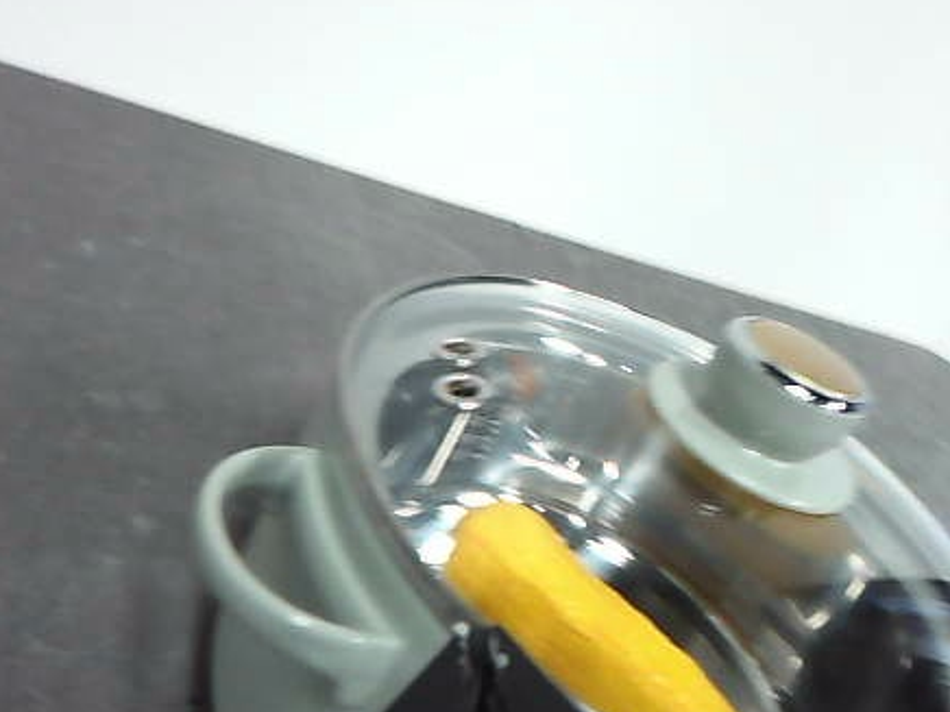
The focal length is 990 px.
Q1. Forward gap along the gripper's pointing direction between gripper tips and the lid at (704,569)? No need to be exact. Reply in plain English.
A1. The approach depth from the fingertips to the lid at (704,569) is about 23 cm.

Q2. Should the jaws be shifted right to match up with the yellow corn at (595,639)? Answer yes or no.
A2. yes

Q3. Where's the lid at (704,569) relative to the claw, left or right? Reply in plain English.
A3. Measured against the claw, the lid at (704,569) lies right.

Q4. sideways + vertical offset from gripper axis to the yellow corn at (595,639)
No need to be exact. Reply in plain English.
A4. The in-plane displacement from the gripper axis to the yellow corn at (595,639) amounts to 4 cm right and 10 cm down.

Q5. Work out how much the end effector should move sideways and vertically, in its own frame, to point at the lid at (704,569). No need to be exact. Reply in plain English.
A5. In the gripper's own frame, pointing the fingers straight at the lid at (704,569) calls for a shift of 9 cm right and 10 cm down.

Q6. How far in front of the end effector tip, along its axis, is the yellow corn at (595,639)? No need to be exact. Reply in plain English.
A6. Counting only the direction the gripper points, the yellow corn at (595,639) is ahead of the jaw tips by 17 cm.

